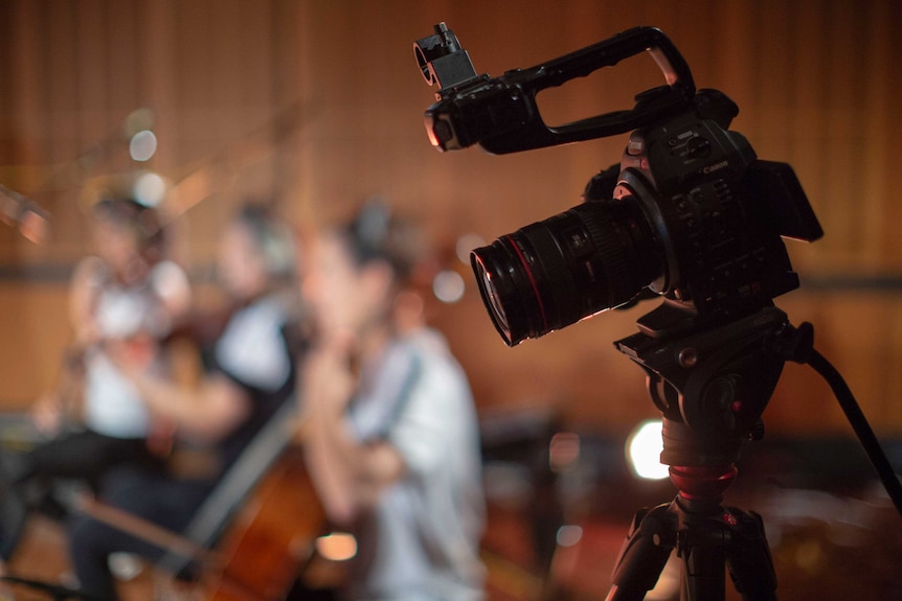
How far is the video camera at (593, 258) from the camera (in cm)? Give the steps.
Edges: (415, 44), (797, 286)
Real size ≈ 35.3 cm
Size in pixels = sqrt((797 - 415)^2 + (286 - 44)^2) = 452 px
Focal length ≈ 2780 px
Distance = focal length * real size / size in pixels = 2780 * 35.3 / 452 = 217.1 cm
